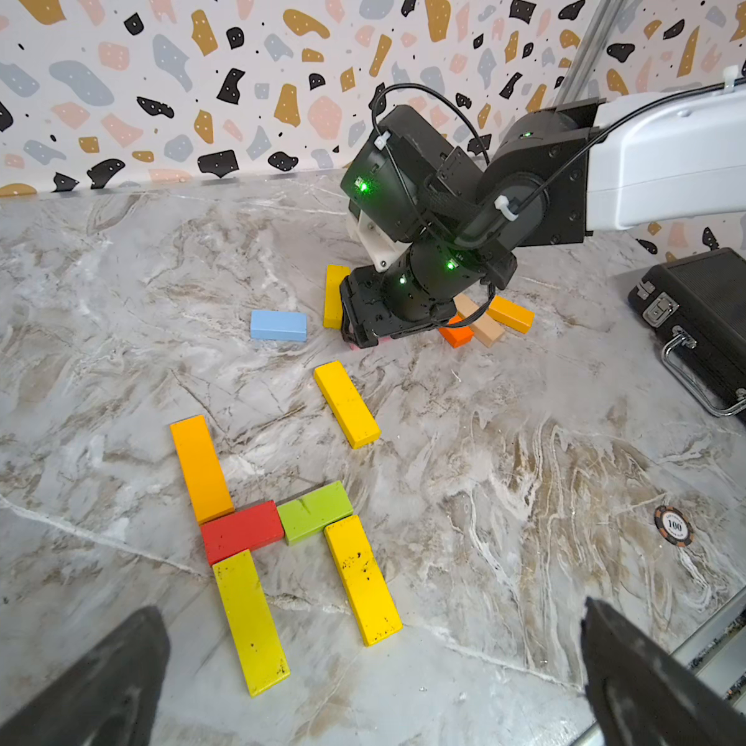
From the jaws, how far left or right is the red block near column 248, row 529? In mm, please.
99 millimetres left.
Looking at the gripper, is the blue block near column 273, row 324 off to its left or its right?
Left.
What is the fingertip distance to the green block near column 306, row 514? In mm, please.
268 millimetres.
